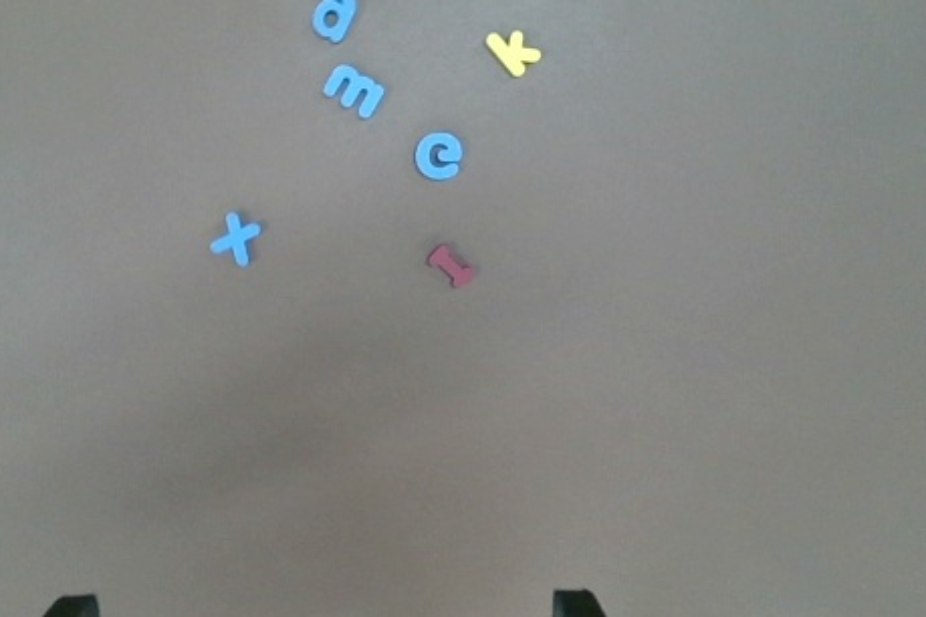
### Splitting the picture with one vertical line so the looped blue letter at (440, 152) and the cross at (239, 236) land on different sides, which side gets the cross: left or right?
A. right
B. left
B.

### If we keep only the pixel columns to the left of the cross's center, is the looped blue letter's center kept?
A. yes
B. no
B.

